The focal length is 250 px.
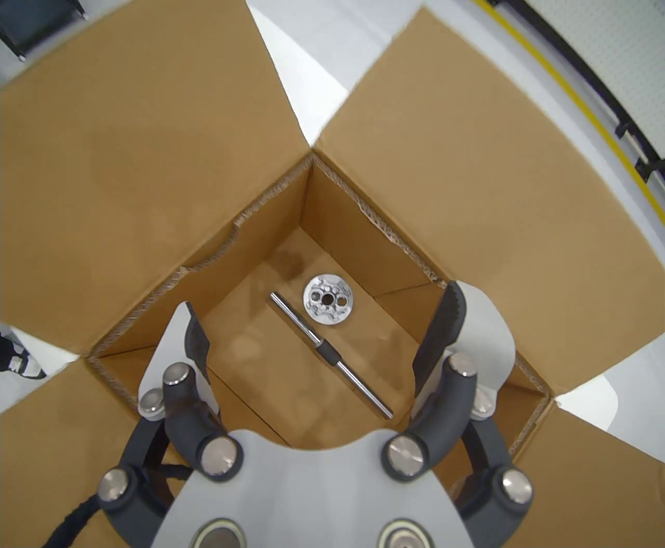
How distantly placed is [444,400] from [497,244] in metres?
0.166

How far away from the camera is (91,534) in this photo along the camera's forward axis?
5.15 inches

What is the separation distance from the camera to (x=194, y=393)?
0.077 metres

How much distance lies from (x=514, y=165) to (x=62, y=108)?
0.875 feet

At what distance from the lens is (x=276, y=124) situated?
0.177 meters

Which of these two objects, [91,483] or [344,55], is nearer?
[91,483]

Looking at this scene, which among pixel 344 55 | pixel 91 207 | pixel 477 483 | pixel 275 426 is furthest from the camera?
pixel 344 55

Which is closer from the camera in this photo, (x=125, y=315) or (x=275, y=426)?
(x=125, y=315)

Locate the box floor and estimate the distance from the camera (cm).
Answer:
[270, 357], 32.7 cm

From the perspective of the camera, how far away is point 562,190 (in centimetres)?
16.2

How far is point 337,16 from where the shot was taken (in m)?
1.174

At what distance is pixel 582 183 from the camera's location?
156mm

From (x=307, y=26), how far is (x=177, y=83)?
5.008 ft

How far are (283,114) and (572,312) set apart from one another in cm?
26.6

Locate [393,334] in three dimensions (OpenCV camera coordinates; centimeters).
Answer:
(10.1, 7.9, 35.0)

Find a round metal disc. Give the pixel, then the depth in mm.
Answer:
(328, 300), 305 mm

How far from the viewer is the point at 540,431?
0.202 meters

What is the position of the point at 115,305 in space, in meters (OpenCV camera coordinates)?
(-0.138, 0.017, 0.166)

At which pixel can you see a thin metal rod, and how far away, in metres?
(330, 355), 0.320 metres

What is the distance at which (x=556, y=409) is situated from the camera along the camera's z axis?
8.09 inches
